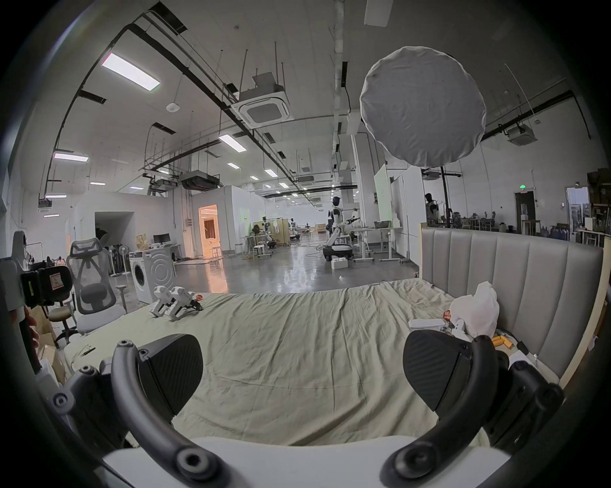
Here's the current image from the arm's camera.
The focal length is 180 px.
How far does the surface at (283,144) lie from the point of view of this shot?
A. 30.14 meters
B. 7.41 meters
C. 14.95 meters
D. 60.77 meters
B. 7.41 meters

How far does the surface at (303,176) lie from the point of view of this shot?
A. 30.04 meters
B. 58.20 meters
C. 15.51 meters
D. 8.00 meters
D. 8.00 meters

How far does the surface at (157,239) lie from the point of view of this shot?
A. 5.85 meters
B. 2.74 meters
A. 5.85 meters

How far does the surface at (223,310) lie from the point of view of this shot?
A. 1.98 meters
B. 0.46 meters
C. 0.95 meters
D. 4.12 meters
C. 0.95 meters

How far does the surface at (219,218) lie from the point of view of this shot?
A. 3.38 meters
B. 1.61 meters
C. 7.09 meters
C. 7.09 meters

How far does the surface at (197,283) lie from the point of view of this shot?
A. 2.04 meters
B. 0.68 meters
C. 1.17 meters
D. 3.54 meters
D. 3.54 meters

